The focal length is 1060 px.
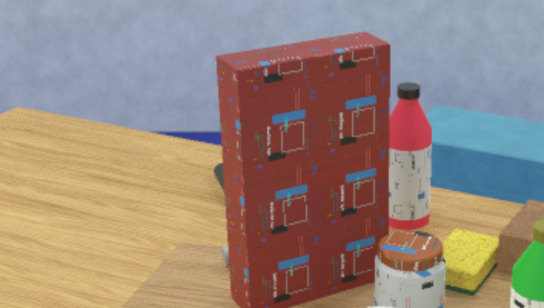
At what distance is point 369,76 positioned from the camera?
1187 millimetres

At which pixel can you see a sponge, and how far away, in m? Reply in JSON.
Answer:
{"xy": [469, 261], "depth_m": 1.270}

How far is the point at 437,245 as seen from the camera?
1.17 metres

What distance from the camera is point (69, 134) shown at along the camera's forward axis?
1.78 meters

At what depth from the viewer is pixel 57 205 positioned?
1.53 metres

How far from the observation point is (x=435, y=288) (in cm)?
115.8

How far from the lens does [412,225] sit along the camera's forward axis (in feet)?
4.65

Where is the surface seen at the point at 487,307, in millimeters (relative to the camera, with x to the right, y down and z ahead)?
(254, 181, 1229)

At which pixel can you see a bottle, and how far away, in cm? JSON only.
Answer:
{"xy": [409, 160], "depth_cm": 138.0}

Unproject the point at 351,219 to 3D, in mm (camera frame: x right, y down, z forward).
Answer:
(93, 77, 1245)

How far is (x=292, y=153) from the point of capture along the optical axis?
1.18 m

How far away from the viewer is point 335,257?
1254 mm
